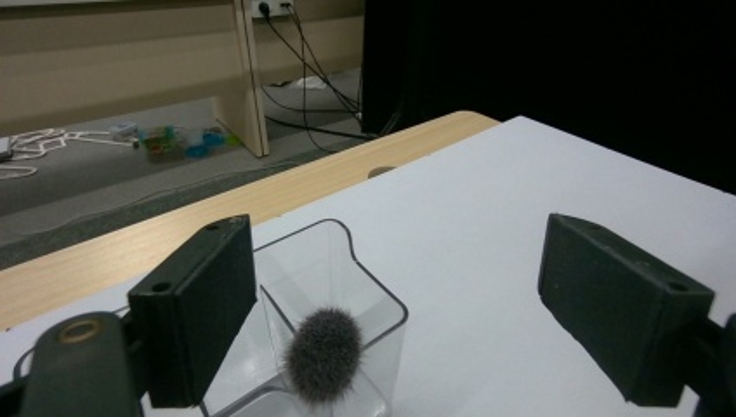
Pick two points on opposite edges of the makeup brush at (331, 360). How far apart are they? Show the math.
Physical span ~ 2.0 cm
Edge pixels: (292, 340), (355, 372)
Apparent span = sqrt((355 - 292)**2 + (372 - 340)**2) = 71 px
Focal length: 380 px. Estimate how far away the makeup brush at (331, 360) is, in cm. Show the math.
Distance = focal length * physical span / apparent span = 380 * 2.0 / 71 = 10.7 cm
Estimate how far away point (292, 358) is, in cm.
10.3
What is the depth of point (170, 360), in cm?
6.6
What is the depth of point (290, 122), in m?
2.109
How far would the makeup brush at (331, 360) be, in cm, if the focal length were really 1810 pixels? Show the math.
Distance = focal length * physical span / apparent span = 1810 * 2.0 / 71 = 51.0 cm
